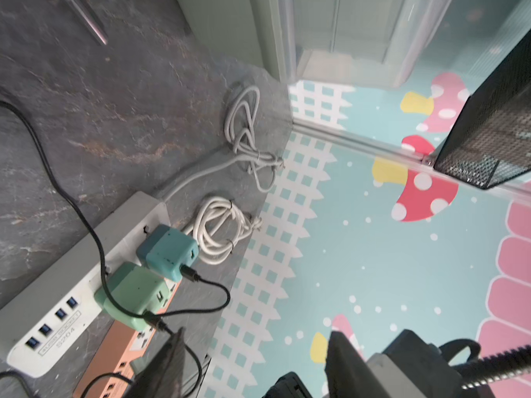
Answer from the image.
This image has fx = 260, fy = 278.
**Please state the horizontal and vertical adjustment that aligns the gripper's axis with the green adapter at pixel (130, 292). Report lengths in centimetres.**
10.5 centimetres left, 7.4 centimetres down

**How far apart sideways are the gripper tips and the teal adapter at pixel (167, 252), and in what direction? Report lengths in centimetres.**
8.4 centimetres left

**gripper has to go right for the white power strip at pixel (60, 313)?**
no

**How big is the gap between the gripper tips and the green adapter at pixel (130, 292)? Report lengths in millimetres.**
around 164 millimetres

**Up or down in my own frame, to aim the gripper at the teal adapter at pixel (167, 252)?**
down

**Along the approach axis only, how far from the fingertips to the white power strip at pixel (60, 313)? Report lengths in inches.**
around 3.1 inches

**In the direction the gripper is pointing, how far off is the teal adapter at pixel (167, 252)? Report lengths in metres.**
around 0.142 metres

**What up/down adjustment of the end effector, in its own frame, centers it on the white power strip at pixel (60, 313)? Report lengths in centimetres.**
6.9 centimetres down

